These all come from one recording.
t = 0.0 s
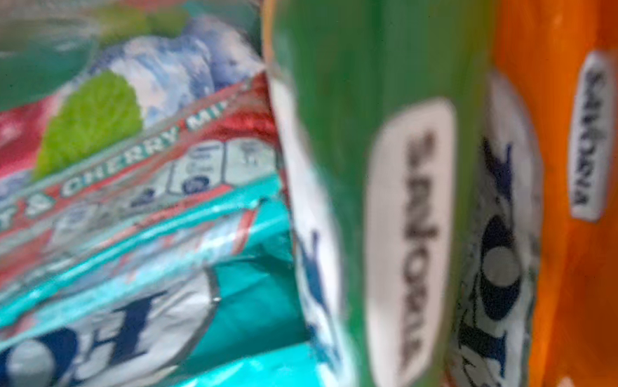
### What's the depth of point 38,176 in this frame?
9.9 cm.

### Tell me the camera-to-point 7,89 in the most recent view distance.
10.9 cm.

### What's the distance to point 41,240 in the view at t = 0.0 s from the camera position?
9.2 cm.

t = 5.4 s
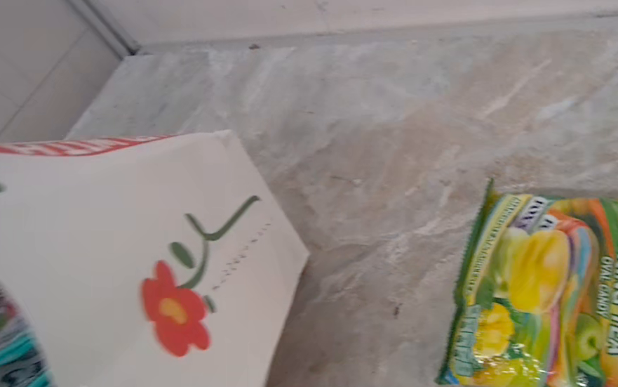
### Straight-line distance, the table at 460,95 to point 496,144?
6.7 cm.

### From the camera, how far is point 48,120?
78.4 cm.

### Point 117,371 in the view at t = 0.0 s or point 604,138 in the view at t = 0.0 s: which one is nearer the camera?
Point 604,138 in the view at t = 0.0 s.

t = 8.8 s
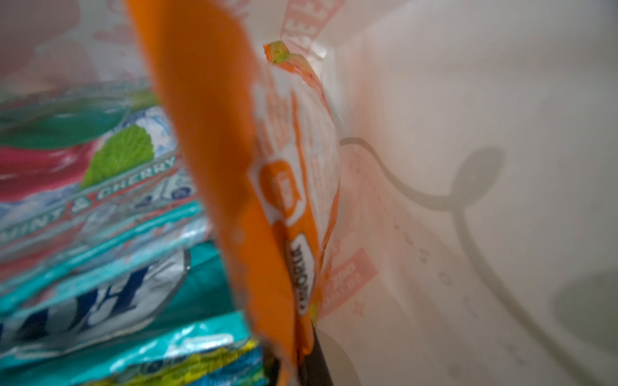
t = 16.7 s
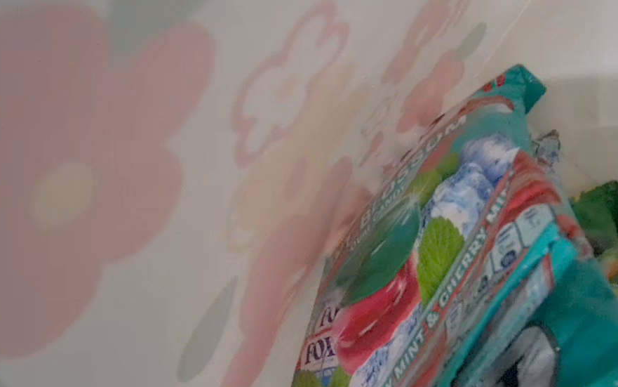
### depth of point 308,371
16.9 cm.

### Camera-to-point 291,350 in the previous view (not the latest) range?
7.3 cm.

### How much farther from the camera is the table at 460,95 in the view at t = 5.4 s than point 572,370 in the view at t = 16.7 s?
31.8 cm.

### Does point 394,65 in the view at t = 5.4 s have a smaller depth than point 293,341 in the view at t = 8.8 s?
Nope.

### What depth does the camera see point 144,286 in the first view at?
9.2 cm.

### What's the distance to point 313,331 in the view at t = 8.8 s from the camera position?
8.3 cm.

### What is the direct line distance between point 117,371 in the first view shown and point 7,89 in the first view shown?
5.8 cm.

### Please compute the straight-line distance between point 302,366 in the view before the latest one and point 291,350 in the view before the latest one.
0.6 cm.

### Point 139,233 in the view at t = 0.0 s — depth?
9.1 cm.

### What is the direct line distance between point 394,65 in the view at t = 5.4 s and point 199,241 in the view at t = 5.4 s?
31.1 cm.

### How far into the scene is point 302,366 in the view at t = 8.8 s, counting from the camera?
7.2 cm.

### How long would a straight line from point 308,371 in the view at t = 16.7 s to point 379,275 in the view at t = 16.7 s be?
4.3 cm.

